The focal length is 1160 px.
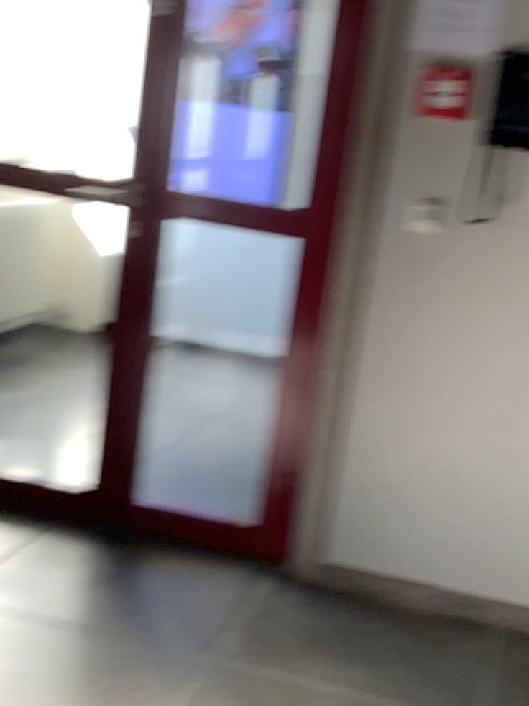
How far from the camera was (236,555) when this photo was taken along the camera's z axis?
143 inches

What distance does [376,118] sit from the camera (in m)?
3.26

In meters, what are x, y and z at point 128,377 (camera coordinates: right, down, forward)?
(-0.42, 0.08, 3.64)

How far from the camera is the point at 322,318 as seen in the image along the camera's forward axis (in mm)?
3386

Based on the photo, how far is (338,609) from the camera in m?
3.38

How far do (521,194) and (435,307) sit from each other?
1.31 feet

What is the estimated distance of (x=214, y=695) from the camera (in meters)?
2.78

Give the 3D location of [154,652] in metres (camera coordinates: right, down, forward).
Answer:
(-0.28, 0.76, 2.95)

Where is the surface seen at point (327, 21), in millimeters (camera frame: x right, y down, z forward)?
(179, -931, 3275)

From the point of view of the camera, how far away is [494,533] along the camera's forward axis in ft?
11.0

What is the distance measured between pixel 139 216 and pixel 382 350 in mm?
834

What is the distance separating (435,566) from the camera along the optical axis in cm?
343

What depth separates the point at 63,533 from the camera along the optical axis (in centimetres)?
367

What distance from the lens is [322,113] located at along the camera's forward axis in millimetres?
3338
